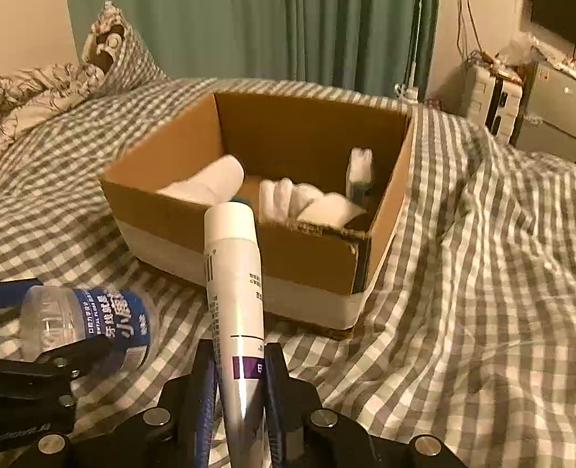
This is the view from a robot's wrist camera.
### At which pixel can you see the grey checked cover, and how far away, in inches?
<517, 307>, 9.4 inches

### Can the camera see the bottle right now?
yes

